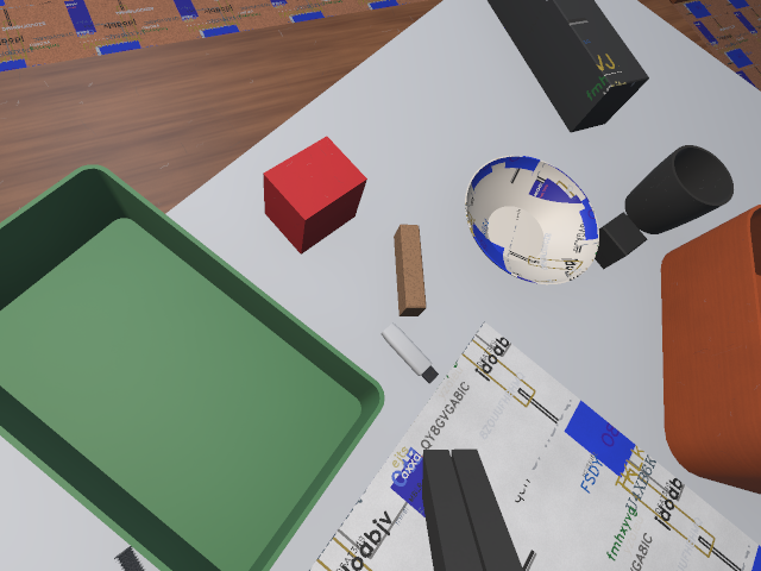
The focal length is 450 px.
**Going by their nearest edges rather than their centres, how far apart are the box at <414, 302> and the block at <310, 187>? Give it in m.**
about 0.03 m

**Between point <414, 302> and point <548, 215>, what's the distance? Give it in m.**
about 0.13 m

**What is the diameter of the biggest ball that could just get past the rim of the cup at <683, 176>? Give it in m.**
about 0.04 m

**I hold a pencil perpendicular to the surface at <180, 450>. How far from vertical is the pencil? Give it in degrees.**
about 0 deg

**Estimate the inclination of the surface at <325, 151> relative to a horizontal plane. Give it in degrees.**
about 0 deg

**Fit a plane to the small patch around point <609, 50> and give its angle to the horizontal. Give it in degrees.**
about 0 deg

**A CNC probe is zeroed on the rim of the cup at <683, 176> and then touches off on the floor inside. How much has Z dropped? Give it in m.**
about 0.05 m

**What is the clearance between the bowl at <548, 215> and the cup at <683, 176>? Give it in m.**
about 0.05 m

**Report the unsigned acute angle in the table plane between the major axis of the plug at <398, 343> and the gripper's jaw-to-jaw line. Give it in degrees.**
about 47 deg

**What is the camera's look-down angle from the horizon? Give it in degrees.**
about 66 deg

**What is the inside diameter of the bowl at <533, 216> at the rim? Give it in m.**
about 0.09 m

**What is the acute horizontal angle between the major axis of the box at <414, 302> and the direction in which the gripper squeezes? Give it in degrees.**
about 88 deg

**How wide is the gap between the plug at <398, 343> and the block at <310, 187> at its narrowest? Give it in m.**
about 0.07 m

